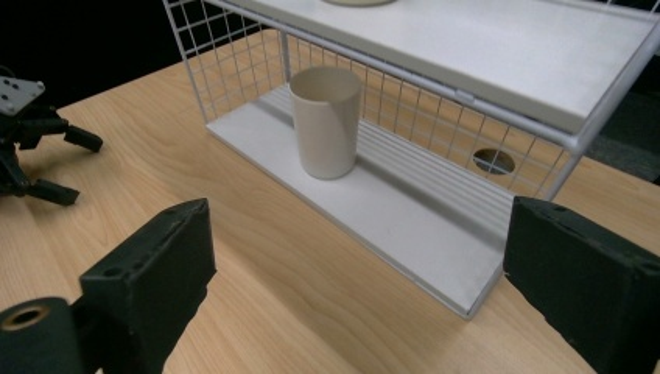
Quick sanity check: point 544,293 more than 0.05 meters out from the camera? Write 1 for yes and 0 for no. 1
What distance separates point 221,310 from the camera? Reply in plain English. Point 221,310 appears at a camera distance of 0.297 meters.
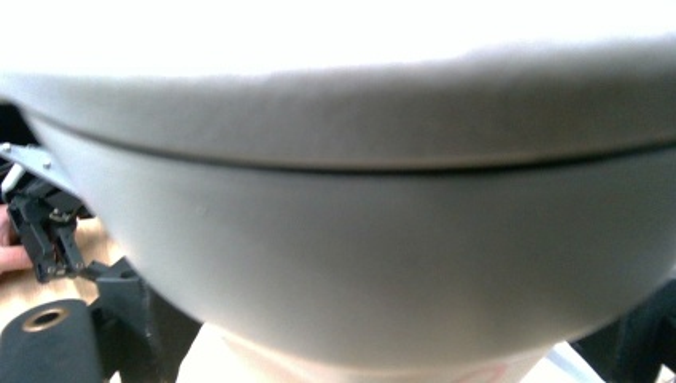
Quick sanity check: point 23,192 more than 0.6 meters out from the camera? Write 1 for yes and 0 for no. 0
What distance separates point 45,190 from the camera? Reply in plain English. Point 45,190 appears at a camera distance of 0.332 meters.
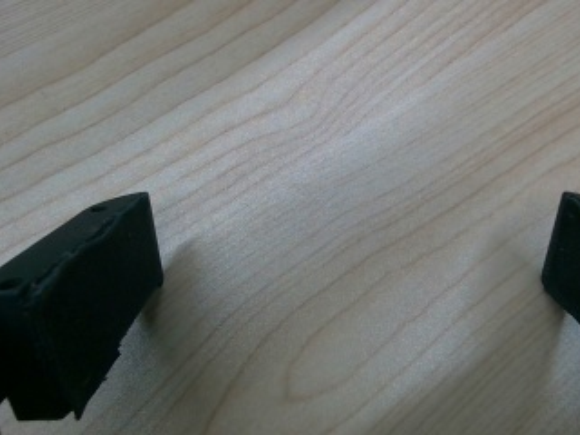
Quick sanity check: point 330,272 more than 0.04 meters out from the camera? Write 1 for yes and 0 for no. 1
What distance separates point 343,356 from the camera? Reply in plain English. Point 343,356 appears at a camera distance of 0.090 meters.
